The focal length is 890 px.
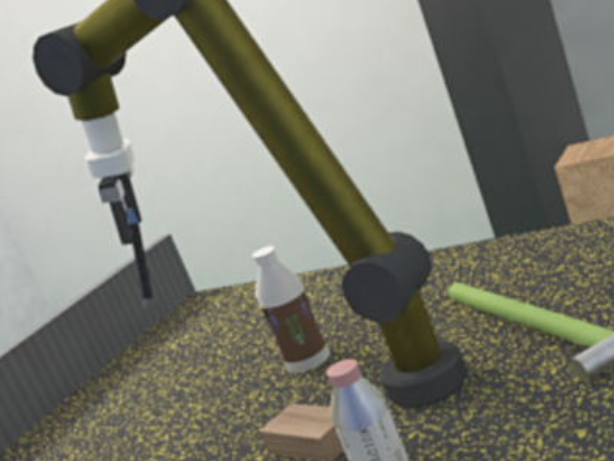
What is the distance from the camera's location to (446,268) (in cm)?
135.6

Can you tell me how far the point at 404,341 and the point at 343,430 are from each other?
0.593 ft

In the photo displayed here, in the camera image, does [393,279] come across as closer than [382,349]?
Yes

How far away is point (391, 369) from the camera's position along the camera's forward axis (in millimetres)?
1020

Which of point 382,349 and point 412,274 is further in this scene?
point 382,349

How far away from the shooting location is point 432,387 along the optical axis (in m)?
0.976

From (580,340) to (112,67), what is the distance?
0.621 meters

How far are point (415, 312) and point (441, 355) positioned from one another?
69mm

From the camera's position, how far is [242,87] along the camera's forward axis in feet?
3.105

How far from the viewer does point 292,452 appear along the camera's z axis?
38.70 inches

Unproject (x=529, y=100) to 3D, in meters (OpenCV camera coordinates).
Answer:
(0.631, -0.369, 2.562)

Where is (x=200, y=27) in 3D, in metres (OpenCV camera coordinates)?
(-0.111, -0.211, 0.940)

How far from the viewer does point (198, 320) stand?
5.130 feet

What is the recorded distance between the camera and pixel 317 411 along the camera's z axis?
0.998m

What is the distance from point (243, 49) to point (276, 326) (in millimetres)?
397

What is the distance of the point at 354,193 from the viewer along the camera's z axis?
3.166 ft

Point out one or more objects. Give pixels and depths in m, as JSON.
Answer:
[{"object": "marker", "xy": [141, 262], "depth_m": 1.166}, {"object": "hammer", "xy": [569, 329], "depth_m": 0.985}, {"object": "bottle", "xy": [368, 433], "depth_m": 0.825}]
